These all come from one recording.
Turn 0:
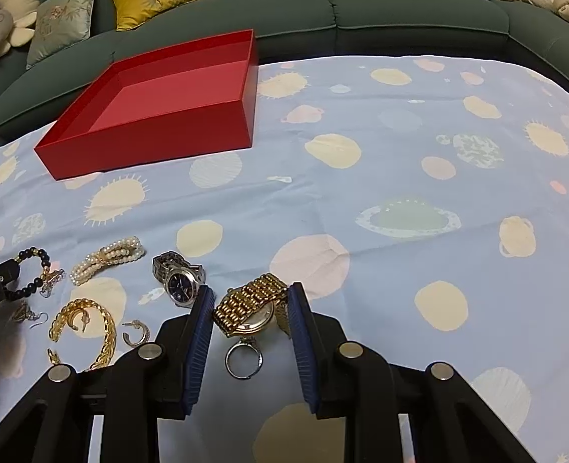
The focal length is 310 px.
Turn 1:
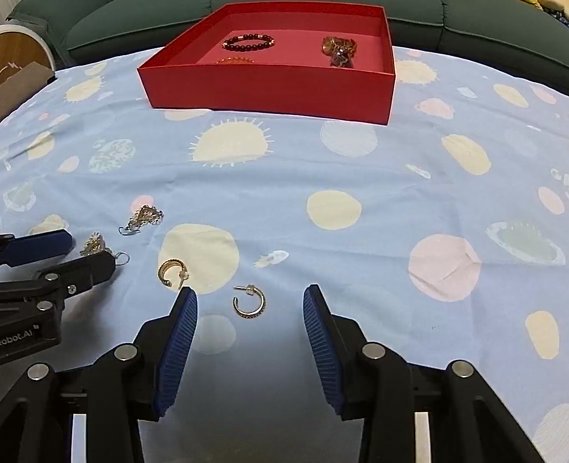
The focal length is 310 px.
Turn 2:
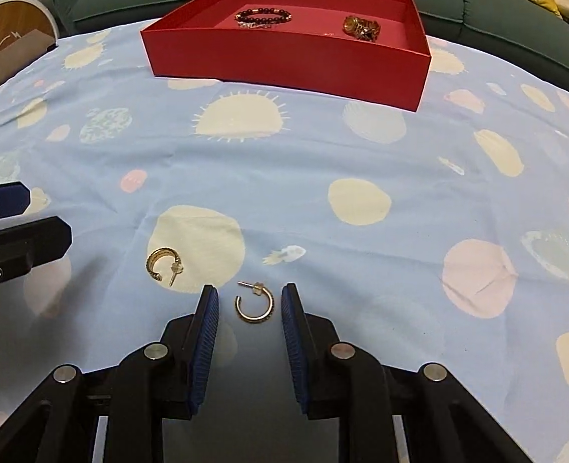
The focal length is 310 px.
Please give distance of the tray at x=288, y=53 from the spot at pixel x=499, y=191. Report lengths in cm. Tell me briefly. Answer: About 17.6 centimetres apart.
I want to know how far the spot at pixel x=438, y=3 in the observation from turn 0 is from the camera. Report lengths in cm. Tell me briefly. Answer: About 70.4 centimetres.
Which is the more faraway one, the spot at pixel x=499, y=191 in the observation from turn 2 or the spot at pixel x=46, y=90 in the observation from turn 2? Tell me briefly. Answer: the spot at pixel x=46, y=90 in the observation from turn 2
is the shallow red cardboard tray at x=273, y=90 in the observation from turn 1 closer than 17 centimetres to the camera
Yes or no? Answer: No
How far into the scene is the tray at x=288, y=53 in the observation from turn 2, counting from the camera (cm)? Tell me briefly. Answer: I'd say 19.9 centimetres.
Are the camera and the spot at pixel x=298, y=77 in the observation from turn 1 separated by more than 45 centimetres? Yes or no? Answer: No
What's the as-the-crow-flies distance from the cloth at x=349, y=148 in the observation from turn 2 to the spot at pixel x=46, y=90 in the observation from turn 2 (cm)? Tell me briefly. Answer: The distance is about 36.2 centimetres.
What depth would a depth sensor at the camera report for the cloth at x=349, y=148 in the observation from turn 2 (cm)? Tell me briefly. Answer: Looks like 18.6 centimetres.
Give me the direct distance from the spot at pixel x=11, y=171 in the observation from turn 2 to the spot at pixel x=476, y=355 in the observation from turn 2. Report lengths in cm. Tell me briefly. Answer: Approximately 35.4 centimetres.
